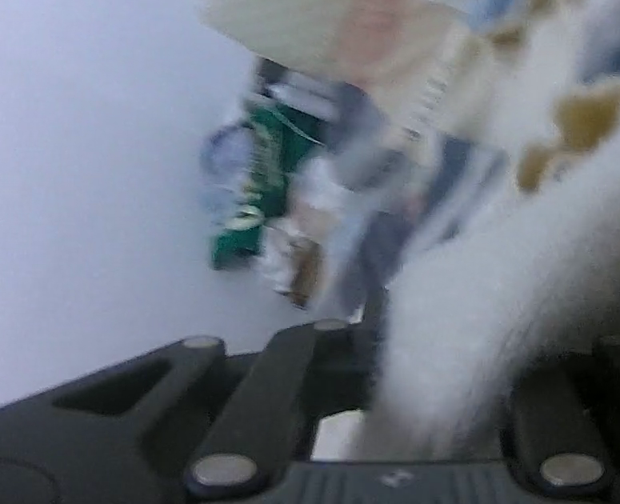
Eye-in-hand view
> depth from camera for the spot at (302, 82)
1.62 metres
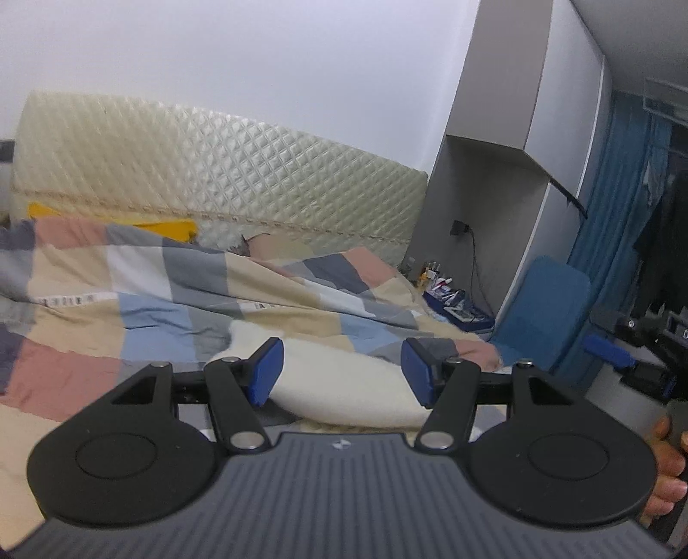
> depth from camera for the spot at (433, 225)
1.68 metres
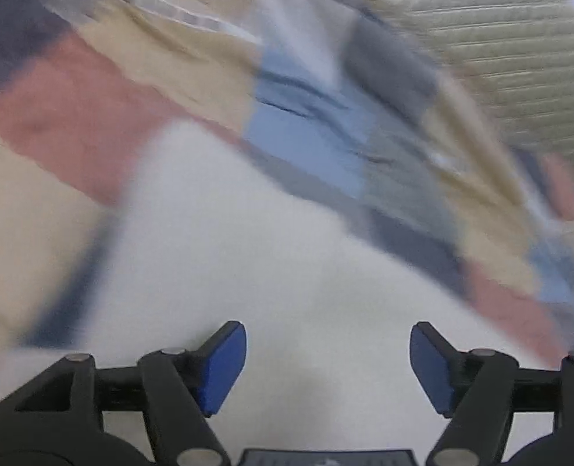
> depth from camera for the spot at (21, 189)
0.27 metres
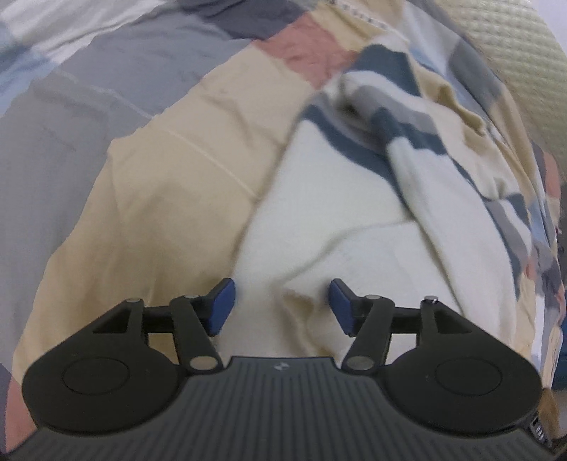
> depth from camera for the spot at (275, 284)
0.18 metres
